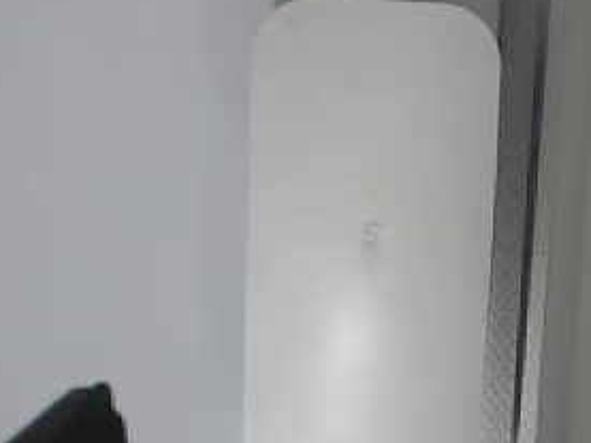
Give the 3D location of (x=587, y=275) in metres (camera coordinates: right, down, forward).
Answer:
(0.082, 0.015, 0.286)

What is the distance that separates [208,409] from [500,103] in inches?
4.62

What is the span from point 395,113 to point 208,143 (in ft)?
0.176

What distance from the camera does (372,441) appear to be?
10.99 inches

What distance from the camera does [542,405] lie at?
0.960 ft

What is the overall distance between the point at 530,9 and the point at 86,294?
0.143 metres

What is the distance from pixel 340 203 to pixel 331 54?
3.9 centimetres

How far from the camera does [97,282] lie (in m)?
0.295

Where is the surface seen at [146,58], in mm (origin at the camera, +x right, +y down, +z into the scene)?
(-39, -43, 285)

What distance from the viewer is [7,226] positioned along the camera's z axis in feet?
0.971

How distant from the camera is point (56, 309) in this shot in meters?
0.297

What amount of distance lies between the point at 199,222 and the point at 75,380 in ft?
0.187

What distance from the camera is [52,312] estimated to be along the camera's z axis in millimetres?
298

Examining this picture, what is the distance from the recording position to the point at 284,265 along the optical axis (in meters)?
0.280

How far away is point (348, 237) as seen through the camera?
27.7cm

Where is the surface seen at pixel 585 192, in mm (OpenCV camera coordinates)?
(80, -8, 283)

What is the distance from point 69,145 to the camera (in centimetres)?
29.1

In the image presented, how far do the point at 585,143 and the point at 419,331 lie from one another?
2.73 inches
